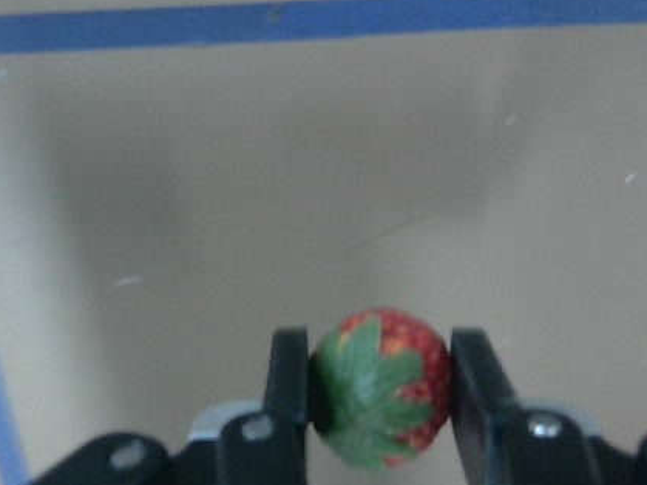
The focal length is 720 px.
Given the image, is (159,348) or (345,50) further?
(159,348)

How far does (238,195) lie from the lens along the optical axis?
198mm

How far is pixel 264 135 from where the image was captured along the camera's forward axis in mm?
191

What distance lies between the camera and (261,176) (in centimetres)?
19.6

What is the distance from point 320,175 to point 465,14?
0.184 ft

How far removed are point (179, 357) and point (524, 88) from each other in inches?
4.94

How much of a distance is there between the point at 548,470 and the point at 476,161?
4.22 inches

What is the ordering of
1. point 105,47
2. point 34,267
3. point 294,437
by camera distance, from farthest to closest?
point 34,267
point 105,47
point 294,437

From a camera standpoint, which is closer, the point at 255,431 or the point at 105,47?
the point at 255,431

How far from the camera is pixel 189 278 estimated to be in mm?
208

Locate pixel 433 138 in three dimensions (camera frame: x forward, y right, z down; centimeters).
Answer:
(19.3, 2.9, -2.8)

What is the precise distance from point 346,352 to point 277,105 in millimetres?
73

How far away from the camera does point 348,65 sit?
0.184 metres

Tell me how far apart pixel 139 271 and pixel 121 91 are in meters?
0.052

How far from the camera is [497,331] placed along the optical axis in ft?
0.721

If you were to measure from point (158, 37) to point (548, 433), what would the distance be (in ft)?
0.423

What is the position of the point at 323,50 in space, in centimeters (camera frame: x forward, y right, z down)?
(18.2, 0.0, -4.9)

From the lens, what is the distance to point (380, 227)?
203mm

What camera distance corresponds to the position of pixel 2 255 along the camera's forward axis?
0.203 meters

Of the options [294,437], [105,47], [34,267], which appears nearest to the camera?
[294,437]

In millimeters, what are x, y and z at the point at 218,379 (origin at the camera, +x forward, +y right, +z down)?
(223, -32, 42)

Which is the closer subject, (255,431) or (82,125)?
(255,431)

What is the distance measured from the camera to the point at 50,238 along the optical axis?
0.201 meters
